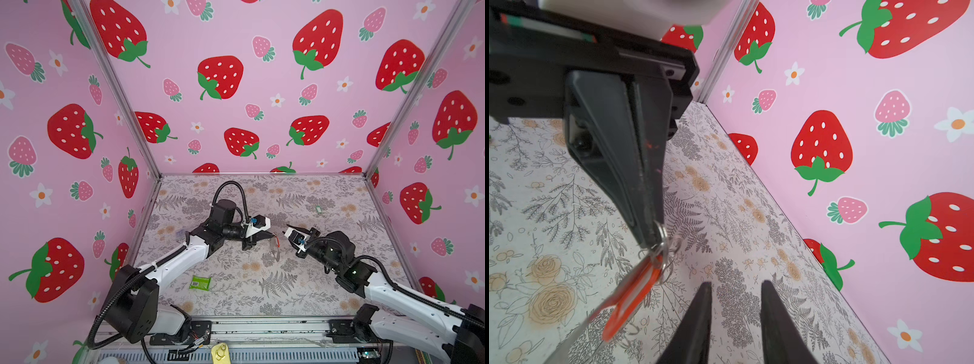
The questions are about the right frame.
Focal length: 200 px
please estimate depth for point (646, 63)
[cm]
about 10.8 cm
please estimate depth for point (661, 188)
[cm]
about 10.9 cm
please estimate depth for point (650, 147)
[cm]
about 10.4 cm
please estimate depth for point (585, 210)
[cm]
about 31.4 cm
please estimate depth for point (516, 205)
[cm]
about 27.2 cm
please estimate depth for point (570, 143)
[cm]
about 12.1 cm
